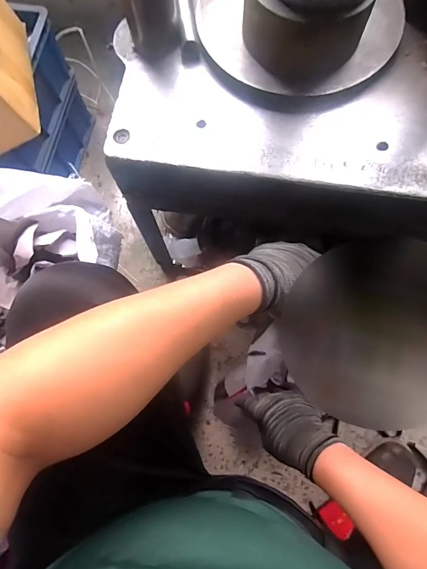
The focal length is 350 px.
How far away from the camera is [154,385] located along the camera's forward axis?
301mm

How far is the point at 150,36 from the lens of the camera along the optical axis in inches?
17.97

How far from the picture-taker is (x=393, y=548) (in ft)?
1.10

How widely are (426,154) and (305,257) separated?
203 mm

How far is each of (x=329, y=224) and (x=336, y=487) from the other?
0.45m

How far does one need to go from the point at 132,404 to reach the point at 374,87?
475mm

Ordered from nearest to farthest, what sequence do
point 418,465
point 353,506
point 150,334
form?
point 150,334, point 353,506, point 418,465

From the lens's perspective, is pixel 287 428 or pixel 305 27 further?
pixel 287 428

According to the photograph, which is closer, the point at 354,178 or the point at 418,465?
the point at 354,178

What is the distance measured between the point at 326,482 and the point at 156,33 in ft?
1.96

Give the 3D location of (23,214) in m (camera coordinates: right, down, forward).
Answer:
(-0.298, -0.109, 0.546)

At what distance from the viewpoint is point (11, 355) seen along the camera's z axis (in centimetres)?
26.3

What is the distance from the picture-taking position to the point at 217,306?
314 mm

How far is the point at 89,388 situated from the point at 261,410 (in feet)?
1.04

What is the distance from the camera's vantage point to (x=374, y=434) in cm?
75.1

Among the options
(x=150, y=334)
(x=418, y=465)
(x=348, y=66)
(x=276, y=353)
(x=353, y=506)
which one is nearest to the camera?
(x=150, y=334)

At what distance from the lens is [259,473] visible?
730mm

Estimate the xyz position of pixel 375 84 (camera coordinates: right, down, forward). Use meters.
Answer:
(0.207, -0.256, 0.456)

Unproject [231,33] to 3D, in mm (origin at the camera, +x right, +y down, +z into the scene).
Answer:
(22, -323, 459)

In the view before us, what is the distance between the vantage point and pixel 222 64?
454mm

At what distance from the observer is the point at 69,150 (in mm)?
868

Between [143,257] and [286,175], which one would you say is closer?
[286,175]

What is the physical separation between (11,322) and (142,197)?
9.87 inches
